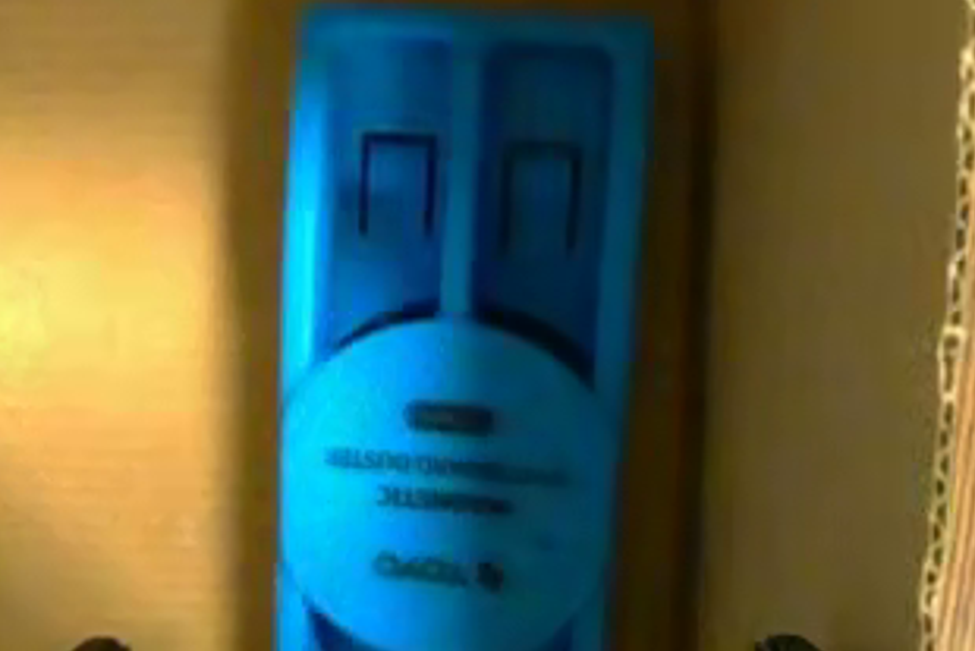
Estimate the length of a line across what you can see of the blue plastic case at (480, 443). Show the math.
True size ≈ 5.0 cm
Edge pixels: (284, 428), (619, 455)
Size in the image = √((619 - 284)² + (455 - 428)²) = 336 px
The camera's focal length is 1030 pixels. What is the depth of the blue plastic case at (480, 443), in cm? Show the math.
Distance from the camera = focal length × true size / size in the image = 1030 × 5.0 / 336 = 15.3 cm
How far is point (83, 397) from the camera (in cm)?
18.5
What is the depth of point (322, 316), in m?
0.151
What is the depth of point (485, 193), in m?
0.150
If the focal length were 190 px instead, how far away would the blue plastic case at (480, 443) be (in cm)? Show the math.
Distance from the camera = focal length × true size / size in the image = 190 × 5.0 / 336 = 2.8 cm
